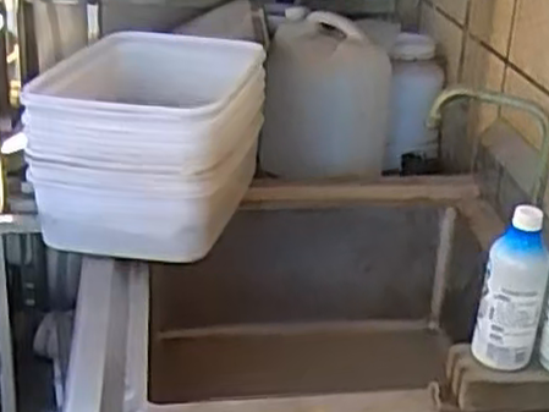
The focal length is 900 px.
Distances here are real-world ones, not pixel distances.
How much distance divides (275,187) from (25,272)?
2.778ft

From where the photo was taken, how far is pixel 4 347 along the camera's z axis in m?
1.85

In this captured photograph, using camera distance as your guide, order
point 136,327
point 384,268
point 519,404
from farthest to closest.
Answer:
point 384,268, point 136,327, point 519,404

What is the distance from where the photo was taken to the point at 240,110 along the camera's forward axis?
4.195ft

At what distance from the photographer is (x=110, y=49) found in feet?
4.74

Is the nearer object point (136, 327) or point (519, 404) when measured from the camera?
point (519, 404)

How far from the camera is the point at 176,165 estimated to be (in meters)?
1.15

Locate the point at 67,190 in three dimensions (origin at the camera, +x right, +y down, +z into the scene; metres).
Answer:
(-0.265, -0.021, 1.191)

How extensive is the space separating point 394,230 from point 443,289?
0.13 metres

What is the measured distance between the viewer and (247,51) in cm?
145.7

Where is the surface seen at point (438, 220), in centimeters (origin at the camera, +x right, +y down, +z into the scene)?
(27.2, 2.5, 146.9)

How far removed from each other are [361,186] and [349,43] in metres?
0.29

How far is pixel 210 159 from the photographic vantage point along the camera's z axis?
3.821 ft

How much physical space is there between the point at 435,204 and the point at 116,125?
58.2 cm

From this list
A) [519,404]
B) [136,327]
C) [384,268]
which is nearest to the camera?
[519,404]

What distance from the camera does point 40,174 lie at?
3.911 feet

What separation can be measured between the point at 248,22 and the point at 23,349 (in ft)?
3.05

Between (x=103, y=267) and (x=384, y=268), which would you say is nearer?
(x=103, y=267)

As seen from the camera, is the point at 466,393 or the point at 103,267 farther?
the point at 103,267

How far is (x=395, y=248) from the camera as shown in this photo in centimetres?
148.6

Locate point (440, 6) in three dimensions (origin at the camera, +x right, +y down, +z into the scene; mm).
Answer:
(358, -429, 1889)

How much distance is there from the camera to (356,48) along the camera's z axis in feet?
5.32

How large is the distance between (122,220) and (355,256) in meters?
0.43
